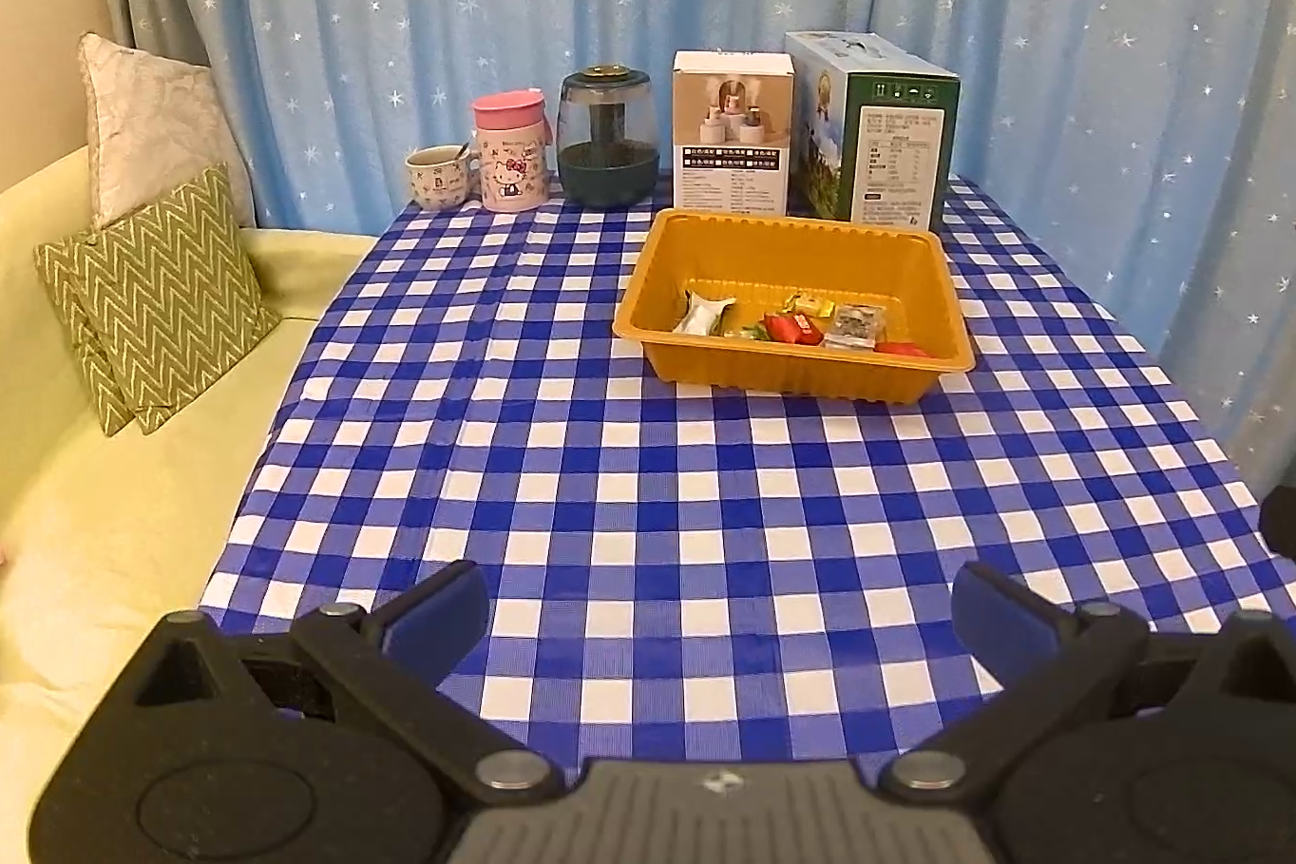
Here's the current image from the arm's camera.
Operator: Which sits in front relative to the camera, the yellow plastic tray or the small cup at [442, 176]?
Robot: The yellow plastic tray.
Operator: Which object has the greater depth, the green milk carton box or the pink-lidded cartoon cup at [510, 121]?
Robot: The pink-lidded cartoon cup.
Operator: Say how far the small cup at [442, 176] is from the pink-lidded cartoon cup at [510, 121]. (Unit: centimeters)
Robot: About 11.7 cm.
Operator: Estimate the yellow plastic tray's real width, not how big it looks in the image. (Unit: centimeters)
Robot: About 27.4 cm.
